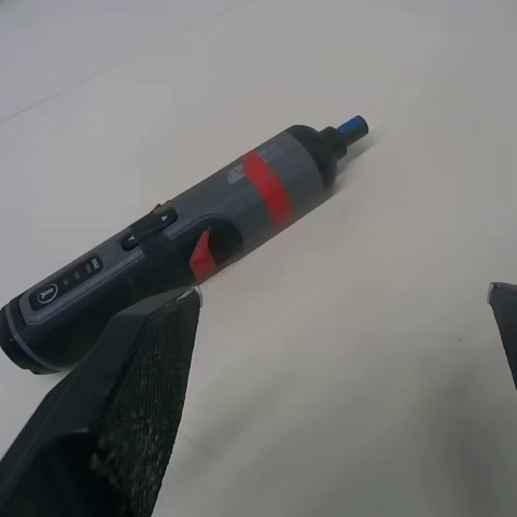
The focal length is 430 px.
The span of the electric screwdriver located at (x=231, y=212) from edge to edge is 3.4 cm.
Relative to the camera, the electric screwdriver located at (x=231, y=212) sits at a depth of 16.8 cm.
